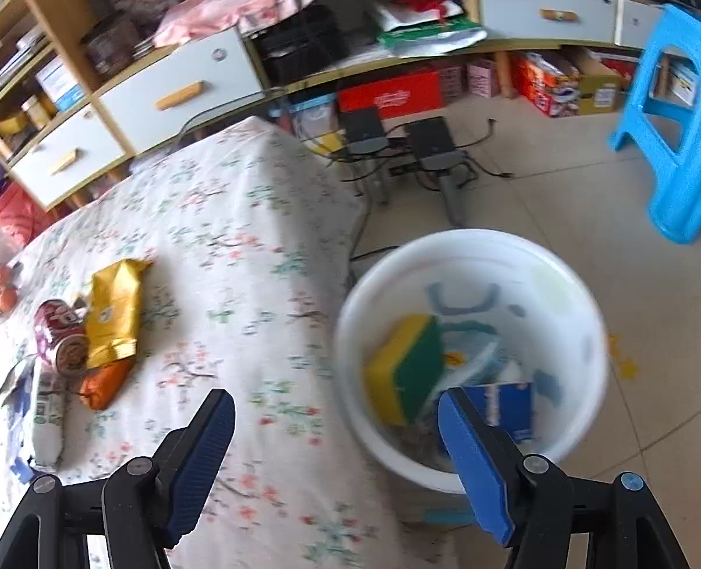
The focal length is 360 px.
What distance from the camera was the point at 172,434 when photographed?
8.4cm

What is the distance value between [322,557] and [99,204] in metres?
0.51

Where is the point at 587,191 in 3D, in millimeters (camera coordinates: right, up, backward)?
(526, 211, -651)

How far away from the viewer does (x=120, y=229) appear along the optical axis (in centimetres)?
36.8

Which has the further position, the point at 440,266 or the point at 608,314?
the point at 608,314

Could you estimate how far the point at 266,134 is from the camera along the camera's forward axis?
0.40 metres

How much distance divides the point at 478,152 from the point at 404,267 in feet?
2.10

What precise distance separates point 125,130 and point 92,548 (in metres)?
0.87

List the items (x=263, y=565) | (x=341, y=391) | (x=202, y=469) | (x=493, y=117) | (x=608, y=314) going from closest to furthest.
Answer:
(x=202, y=469), (x=263, y=565), (x=341, y=391), (x=608, y=314), (x=493, y=117)

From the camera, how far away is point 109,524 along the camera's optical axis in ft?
0.15

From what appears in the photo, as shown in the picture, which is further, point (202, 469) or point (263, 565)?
point (263, 565)

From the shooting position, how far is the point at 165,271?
30.4 cm

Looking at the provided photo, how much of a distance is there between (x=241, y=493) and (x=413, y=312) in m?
0.21

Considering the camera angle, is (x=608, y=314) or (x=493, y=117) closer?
(x=608, y=314)

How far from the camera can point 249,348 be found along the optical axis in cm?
23.8

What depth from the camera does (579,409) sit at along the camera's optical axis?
0.18m

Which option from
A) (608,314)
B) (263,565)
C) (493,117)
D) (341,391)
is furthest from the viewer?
(493,117)

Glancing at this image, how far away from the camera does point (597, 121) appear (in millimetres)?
778

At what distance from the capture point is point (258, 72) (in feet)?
2.27

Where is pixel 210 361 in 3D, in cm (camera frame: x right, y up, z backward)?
(-10.0, -5.5, -23.9)

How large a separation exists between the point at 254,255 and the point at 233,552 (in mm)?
221

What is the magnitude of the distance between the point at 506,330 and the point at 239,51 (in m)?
0.74

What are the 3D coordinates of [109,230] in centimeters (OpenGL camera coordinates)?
(-30.2, 7.3, -37.6)
